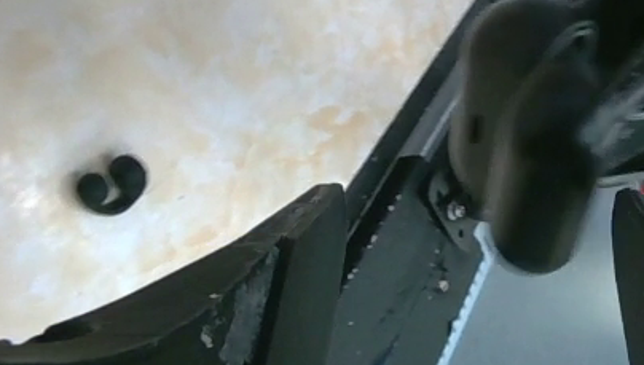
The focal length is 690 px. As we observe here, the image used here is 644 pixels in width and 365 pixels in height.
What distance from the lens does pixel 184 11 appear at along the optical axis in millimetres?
331

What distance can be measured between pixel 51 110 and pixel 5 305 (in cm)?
7.3

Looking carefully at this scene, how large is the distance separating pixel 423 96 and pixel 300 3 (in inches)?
5.10

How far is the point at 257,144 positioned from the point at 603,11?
0.22 metres

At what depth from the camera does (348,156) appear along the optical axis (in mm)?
421

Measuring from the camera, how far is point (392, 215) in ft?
1.48

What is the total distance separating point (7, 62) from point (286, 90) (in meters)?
0.14

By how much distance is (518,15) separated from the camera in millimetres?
144

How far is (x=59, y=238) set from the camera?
0.29m

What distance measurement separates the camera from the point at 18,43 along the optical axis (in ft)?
0.92

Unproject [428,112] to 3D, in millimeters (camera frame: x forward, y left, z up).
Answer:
(485, -75, 50)

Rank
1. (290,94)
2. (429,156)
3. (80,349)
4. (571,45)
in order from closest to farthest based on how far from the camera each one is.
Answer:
(80,349) → (571,45) → (290,94) → (429,156)

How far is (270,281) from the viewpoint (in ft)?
0.34

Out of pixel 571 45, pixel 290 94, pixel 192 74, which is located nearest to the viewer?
pixel 571 45

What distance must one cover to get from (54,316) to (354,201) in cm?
18.4

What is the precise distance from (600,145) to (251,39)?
25.3cm

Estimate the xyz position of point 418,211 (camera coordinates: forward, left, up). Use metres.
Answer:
(0.471, -0.066, -0.019)

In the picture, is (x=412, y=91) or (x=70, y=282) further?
(x=412, y=91)

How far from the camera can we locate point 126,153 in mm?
314

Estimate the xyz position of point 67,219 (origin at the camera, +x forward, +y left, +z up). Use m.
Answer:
(0.297, 0.096, -0.013)

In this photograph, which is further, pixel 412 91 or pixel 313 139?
pixel 412 91

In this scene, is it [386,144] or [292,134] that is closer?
[292,134]

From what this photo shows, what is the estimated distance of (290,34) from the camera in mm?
383
